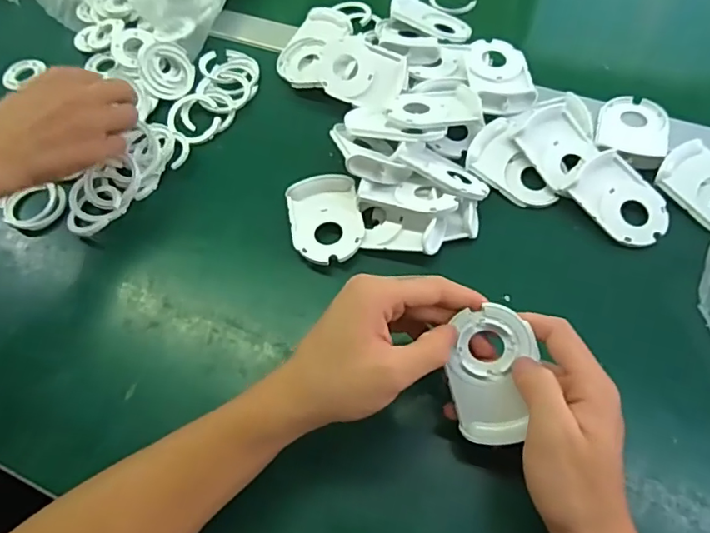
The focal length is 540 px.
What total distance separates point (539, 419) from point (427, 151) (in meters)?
0.27

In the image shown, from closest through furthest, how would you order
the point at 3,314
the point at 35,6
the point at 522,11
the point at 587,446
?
the point at 587,446 → the point at 3,314 → the point at 35,6 → the point at 522,11

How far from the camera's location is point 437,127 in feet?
1.52

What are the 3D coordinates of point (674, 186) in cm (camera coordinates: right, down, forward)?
(25.9, -6.4, 44.1)

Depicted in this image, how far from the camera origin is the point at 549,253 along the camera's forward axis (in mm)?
441

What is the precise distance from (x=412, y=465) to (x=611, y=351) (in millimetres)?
165

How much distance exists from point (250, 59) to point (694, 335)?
0.48 m

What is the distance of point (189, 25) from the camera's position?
571 mm

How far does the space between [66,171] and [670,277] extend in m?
0.47

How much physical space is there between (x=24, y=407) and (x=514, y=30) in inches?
90.07

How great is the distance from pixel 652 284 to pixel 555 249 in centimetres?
7.5

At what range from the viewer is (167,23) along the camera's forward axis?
574mm

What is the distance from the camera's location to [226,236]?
46.9 cm

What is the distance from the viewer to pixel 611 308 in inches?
16.02

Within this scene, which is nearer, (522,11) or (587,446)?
(587,446)

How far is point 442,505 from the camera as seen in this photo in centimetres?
34.3

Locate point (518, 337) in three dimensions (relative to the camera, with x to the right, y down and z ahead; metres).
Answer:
(0.097, 0.042, 0.324)

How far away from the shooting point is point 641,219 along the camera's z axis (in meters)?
0.43

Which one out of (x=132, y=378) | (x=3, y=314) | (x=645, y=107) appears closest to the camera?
(x=132, y=378)

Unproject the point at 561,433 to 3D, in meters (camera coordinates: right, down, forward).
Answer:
(0.107, 0.087, 0.283)

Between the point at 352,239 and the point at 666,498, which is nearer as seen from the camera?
the point at 666,498

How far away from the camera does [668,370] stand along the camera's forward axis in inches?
14.68

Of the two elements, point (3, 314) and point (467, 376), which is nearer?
point (467, 376)
